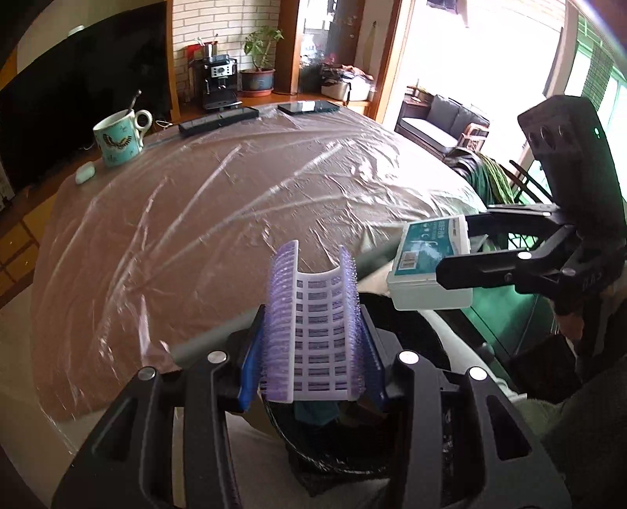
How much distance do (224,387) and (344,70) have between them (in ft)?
5.928

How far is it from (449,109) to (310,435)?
2.957m

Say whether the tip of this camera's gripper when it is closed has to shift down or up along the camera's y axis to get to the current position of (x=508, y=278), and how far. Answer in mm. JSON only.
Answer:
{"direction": "up", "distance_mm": 24}

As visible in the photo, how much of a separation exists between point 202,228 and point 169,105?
134.3 cm

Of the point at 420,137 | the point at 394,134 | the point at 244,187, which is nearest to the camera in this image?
the point at 244,187

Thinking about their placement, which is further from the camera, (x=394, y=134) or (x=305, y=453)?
(x=394, y=134)

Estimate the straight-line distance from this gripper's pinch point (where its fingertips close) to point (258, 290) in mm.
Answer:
76

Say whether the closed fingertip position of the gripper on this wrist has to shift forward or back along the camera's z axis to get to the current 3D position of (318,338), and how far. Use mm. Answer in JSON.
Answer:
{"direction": "back", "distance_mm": 43}

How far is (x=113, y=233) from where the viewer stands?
208mm

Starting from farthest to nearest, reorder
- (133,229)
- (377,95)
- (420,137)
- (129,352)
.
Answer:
(420,137) > (377,95) > (133,229) > (129,352)

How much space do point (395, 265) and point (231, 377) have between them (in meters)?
0.119

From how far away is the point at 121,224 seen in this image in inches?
8.58

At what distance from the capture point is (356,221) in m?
0.256

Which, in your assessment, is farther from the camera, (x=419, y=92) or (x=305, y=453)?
(x=419, y=92)

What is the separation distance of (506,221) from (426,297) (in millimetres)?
105

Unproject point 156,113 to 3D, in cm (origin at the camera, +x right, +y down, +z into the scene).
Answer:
(-90.1, -82.6, 100.4)

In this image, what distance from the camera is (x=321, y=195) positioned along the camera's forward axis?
0.278 m

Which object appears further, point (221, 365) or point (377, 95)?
point (377, 95)

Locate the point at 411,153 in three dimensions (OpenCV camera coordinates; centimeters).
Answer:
(19.1, -19.4, 39.9)

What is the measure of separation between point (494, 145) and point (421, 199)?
9.100 ft

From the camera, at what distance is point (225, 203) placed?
0.833ft

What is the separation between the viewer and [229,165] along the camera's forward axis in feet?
0.994

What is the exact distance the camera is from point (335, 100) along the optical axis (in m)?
1.472

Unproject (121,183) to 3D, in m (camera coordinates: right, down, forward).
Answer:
(-0.284, -0.109, 0.267)

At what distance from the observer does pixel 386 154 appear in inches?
14.82

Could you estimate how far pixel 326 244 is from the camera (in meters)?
0.233

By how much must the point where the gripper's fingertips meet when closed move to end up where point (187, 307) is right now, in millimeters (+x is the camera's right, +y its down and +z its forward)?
(-99, 7, 43)
